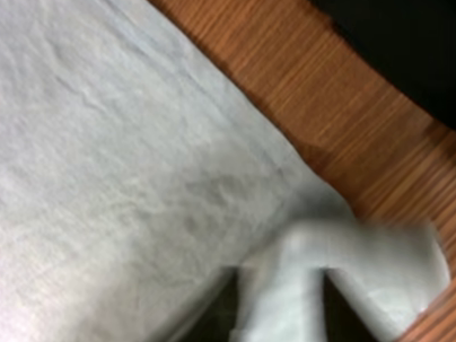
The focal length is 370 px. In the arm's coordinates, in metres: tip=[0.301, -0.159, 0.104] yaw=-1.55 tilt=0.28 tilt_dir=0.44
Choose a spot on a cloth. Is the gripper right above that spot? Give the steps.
Cloth: at (114, 176)
Spot straight below the gripper: (304, 176)
Error right in the image ≈ -0.116 m
Error up in the image ≈ -0.005 m
Image right, in the arm's axes = (cos(yaw), sin(yaw)) = (cos(-1.55), sin(-1.55)) = (0.021, -1.000)
Image up, in the arm's axes = (-sin(yaw), cos(yaw)) = (1.000, 0.021)
Move = error right · image right + error up · image up = -0.116 · (0.021, -1.000) + (-0.005) · (1.000, 0.021) = (-0.007, 0.116) m
Target = tip + move = (0.301, -0.159) + (-0.007, 0.116) = (0.294, -0.043) m
Distance to move = √((-0.007)² + 0.116²) = 0.116 m
Lined up (within 0.02 m)? 0.116 ≥ 0.02, so no
